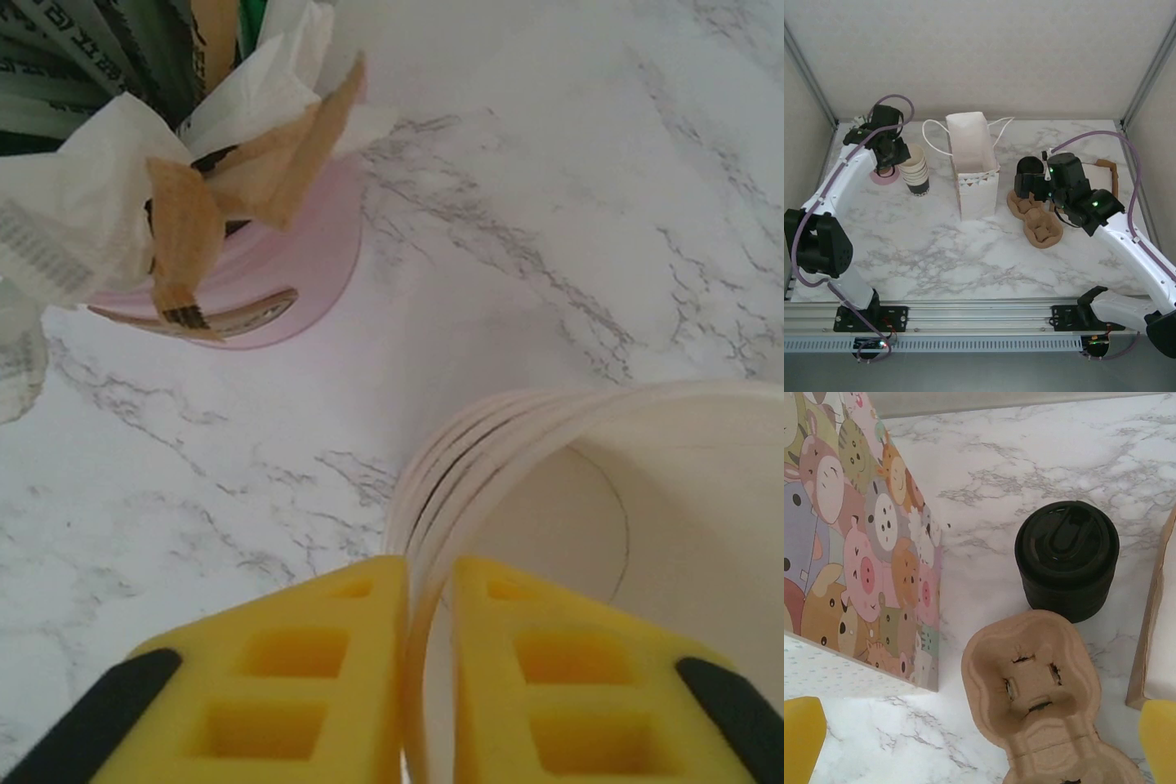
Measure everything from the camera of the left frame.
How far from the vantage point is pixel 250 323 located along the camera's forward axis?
195 mm

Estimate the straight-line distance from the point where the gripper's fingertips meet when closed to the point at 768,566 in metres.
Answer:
0.079

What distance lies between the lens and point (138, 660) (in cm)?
6.4

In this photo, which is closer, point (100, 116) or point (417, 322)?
point (100, 116)

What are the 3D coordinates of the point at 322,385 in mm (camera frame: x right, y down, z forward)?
(-29, -2, 277)

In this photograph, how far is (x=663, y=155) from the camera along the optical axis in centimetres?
28.7

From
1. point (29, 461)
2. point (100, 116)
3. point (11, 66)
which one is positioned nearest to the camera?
point (100, 116)

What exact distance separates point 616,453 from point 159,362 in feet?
0.630

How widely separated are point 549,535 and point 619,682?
0.393 feet

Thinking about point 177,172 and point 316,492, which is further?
point 316,492

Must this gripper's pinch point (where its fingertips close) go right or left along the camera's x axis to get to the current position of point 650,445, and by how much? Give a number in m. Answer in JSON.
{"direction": "right", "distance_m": 0.055}

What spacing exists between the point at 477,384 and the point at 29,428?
0.619 ft

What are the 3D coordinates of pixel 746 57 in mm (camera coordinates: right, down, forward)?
(168, -158, 291)

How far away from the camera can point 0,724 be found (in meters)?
0.267

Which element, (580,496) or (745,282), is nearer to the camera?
(580,496)

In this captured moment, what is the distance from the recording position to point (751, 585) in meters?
0.131

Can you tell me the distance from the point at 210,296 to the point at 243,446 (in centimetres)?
13.2

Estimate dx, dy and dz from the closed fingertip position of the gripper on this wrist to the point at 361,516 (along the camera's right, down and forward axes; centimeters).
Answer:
(-1.9, 2.4, 18.1)

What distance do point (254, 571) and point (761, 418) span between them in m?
0.219

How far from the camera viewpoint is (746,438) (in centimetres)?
11.7

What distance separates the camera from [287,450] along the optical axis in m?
0.275

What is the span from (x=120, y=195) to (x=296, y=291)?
0.117 metres

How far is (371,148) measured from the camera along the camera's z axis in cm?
28.0

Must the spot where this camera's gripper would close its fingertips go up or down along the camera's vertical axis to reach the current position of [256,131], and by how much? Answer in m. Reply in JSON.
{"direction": "up", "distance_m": 0.064}

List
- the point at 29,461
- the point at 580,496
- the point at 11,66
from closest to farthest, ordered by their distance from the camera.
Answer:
1. the point at 11,66
2. the point at 580,496
3. the point at 29,461

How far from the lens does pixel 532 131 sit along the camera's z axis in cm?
28.4

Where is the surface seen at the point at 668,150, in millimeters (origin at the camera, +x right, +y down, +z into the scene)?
(128, -112, 288)
